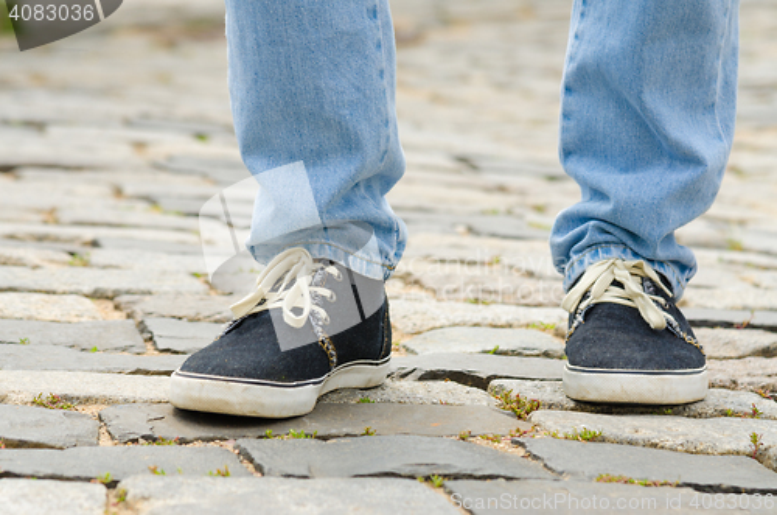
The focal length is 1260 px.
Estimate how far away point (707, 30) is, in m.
1.04
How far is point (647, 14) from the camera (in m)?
1.03
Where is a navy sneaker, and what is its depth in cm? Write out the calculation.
Position in the image: (291, 343)
Endpoints: (173, 403), (384, 294)
Span in the image = sqrt((384 - 173)**2 + (403 - 294)**2) = 237 px
Actual span ~ 18.5 cm
Depth = focal length * actual span / span in the image = 1260 * 18.5 / 237 = 98.4 cm
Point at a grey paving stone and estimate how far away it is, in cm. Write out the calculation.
Position in the image: (311, 422)
Endpoints: (106, 425), (529, 425)
Span in the image = 529 - 106 = 423 px
Actual span ~ 31.6 cm
Depth = focal length * actual span / span in the image = 1260 * 31.6 / 423 = 94.1 cm
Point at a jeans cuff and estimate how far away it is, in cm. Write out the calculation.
Position in the image: (334, 255)
Endpoints: (250, 248), (395, 268)
Span in the image = sqrt((395 - 250)**2 + (268 - 248)**2) = 146 px
Actual span ~ 11.8 cm
Depth = focal length * actual span / span in the image = 1260 * 11.8 / 146 = 101.8 cm
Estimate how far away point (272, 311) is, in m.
0.99
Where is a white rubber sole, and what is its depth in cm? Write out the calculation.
Position in the image: (269, 391)
Endpoints: (170, 400), (384, 380)
Span in the image = sqrt((384 - 170)**2 + (400 - 380)**2) = 215 px
Actual span ~ 15.9 cm
Depth = focal length * actual span / span in the image = 1260 * 15.9 / 215 = 93.2 cm
